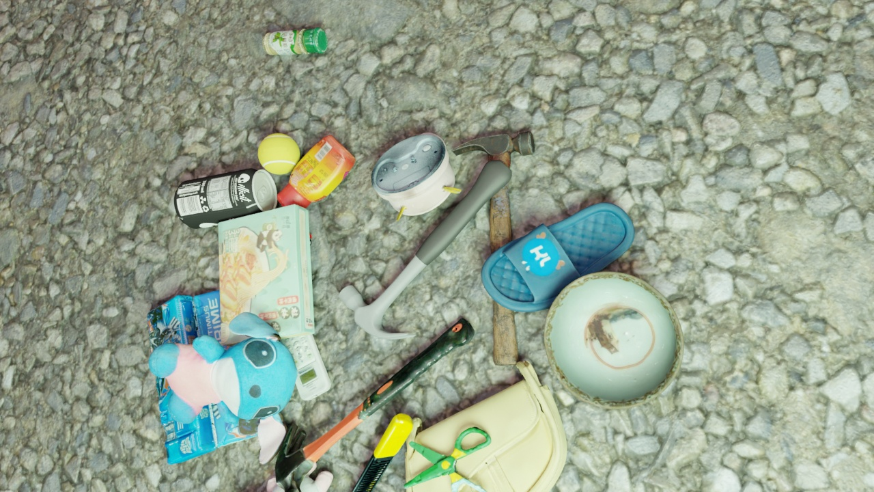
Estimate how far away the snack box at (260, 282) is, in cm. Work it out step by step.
Opposite edges: (282, 206), (282, 338)
Physical size ≈ 19.8 cm
Apparent size = 338 - 206 = 132 px
Focal length ≈ 630 px
Distance = focal length · physical size / apparent size = 630 · 19.8 / 132 = 94.5 cm
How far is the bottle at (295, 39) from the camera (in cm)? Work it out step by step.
Opposite edges: (262, 43), (327, 39)
Physical size ≈ 10.9 cm
Apparent size = √((327 - 262)² + (43 - 39)²) = 65 px
Distance = focal length · physical size / apparent size = 630 · 10.9 / 65 = 105.6 cm
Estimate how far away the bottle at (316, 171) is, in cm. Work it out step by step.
Opposite edges: (280, 206), (342, 144)
Physical size ≈ 13.6 cm
Apparent size = √((342 - 280)² + (206 - 144)²) = 88 px
Distance = focal length · physical size / apparent size = 630 · 13.6 / 88 = 97.4 cm
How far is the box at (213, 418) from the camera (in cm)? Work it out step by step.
Opposite edges: (171, 298), (217, 449)
Physical size ≈ 24.2 cm
Apparent size = √((217 - 171)² + (449 - 298)²) = 158 px
Distance = focal length · physical size / apparent size = 630 · 24.2 / 158 = 96.5 cm
